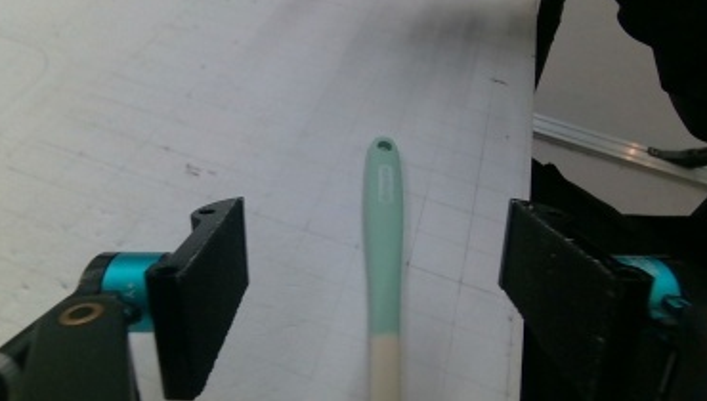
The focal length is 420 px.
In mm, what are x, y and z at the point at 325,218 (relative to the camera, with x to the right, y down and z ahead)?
(-13, 8, 193)

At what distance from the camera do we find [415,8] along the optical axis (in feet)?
1.056

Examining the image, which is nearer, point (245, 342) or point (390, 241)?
point (245, 342)

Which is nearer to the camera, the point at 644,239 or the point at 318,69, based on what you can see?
the point at 318,69

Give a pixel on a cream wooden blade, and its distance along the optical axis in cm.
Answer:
(385,384), 15.0 cm

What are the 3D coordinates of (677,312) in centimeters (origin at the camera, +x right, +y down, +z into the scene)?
(4.9, 1.7, 6.5)

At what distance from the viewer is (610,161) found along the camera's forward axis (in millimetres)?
1143

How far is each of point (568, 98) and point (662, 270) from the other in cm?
123.3

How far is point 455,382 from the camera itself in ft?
0.508

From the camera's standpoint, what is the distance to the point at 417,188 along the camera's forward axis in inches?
8.31

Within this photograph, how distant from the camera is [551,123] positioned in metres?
1.196

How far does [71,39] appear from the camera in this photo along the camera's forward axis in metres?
0.252

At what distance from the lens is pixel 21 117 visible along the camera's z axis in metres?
0.207

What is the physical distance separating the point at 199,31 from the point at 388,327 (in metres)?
0.228

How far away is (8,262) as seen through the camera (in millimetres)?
160

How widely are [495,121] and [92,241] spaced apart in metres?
0.220

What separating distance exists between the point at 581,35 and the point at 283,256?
1.101 metres

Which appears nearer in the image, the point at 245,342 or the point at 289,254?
the point at 245,342
